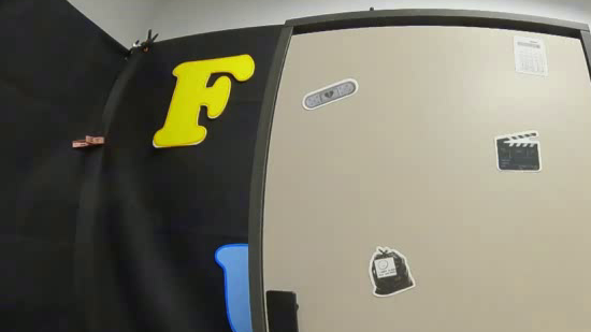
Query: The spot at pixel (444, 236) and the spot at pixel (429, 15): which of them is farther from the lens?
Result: The spot at pixel (429, 15)
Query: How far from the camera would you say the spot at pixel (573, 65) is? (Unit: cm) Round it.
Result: Approx. 27cm
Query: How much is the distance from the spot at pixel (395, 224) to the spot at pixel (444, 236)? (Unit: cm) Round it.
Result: Approx. 4cm
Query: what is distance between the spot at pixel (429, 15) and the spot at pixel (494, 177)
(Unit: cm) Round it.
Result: Approx. 21cm
